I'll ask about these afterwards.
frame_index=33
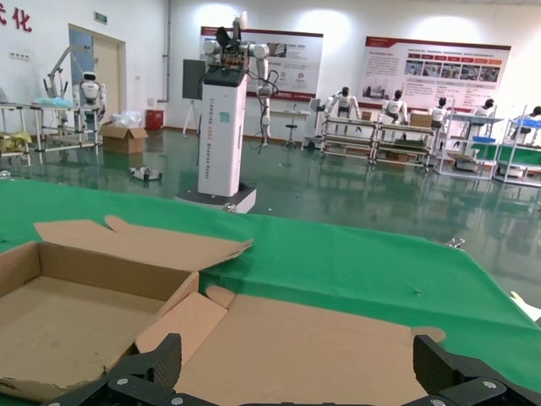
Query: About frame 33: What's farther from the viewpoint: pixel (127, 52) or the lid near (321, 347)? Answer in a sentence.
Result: Pixel (127, 52) is the more distant one.
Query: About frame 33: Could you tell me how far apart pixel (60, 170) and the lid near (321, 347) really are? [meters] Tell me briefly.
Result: approx 4.29 metres
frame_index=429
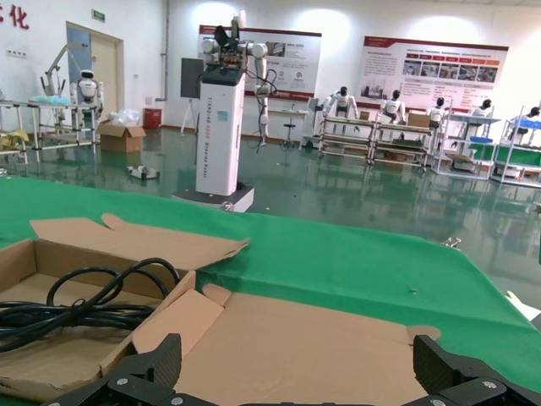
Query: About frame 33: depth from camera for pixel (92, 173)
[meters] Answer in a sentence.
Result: It's about 3.82 metres away.
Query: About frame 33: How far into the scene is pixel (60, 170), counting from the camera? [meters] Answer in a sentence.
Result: That's 3.81 metres.
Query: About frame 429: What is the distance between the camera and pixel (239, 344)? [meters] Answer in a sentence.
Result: Its depth is about 0.36 metres.
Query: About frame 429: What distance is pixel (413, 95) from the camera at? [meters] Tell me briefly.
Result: 6.14 metres from the camera.
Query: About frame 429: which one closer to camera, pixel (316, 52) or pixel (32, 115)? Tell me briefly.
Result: Should be pixel (32, 115).
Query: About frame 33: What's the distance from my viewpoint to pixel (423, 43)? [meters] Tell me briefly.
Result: Roughly 5.95 metres.
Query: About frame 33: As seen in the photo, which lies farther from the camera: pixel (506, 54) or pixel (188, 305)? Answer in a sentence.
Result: The more distant is pixel (506, 54).
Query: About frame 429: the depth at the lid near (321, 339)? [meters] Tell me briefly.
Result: Depth: 0.39 metres.
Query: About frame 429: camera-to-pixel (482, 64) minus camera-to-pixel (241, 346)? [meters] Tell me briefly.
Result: Something like 5.44 metres.
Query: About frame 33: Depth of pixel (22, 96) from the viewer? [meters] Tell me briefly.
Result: About 4.67 metres.
